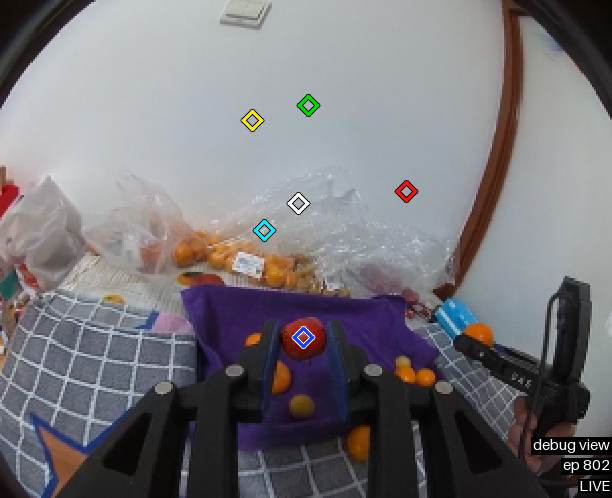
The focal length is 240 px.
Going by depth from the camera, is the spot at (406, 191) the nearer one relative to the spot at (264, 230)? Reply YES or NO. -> NO
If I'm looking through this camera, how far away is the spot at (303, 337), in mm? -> 115 millimeters
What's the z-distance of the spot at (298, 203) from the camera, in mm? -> 418 millimeters
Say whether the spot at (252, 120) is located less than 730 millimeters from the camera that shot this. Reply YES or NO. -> YES
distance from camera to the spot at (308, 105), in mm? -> 379 millimeters
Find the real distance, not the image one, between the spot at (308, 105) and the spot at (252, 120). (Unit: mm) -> 110 millimeters
